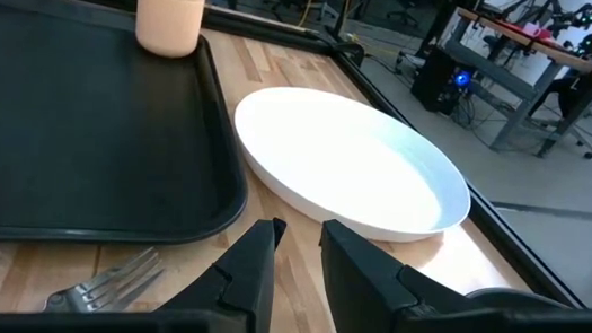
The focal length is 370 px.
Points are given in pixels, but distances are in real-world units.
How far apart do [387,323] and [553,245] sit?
2.892 meters

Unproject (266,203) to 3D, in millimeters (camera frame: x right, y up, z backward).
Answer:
(-27, -34, -332)

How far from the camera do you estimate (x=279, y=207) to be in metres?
0.334

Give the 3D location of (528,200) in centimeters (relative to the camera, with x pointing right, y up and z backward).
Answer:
(172.3, -25.4, -281.9)

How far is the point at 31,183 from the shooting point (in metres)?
0.261

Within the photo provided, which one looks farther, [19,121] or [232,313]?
[19,121]

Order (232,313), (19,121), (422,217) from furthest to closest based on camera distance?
(422,217) → (19,121) → (232,313)

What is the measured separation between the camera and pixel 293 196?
312 mm

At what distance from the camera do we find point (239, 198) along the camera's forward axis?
283mm

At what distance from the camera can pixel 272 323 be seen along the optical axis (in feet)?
0.797

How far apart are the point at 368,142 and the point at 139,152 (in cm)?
28.5

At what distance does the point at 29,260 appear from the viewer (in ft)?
0.698

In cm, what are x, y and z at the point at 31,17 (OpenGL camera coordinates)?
(-35.8, 20.1, -47.6)

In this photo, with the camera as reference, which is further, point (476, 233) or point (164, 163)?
point (476, 233)

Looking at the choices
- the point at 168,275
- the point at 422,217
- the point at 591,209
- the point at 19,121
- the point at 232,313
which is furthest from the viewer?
the point at 591,209

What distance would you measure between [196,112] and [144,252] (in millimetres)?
218

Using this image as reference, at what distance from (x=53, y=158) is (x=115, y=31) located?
0.318 m

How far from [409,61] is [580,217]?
258.5 cm

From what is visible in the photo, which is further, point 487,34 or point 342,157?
point 487,34

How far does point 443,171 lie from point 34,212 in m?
0.404

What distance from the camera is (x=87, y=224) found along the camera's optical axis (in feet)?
0.822

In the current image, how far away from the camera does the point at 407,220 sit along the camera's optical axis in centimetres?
37.9

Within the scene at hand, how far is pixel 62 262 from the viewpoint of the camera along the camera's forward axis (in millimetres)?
218
